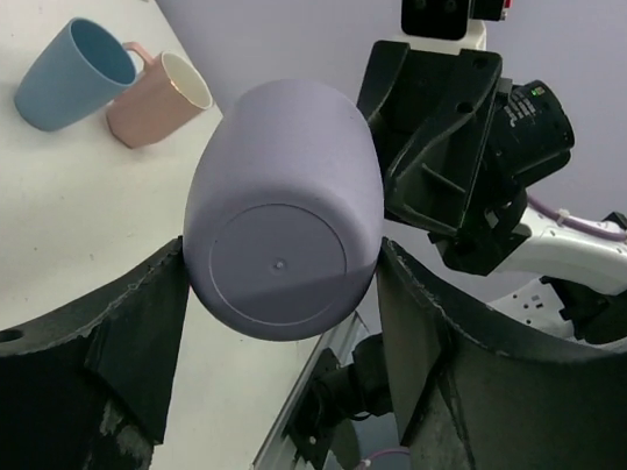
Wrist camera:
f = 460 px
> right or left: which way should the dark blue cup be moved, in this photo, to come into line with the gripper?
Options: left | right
right
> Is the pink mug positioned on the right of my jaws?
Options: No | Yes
No
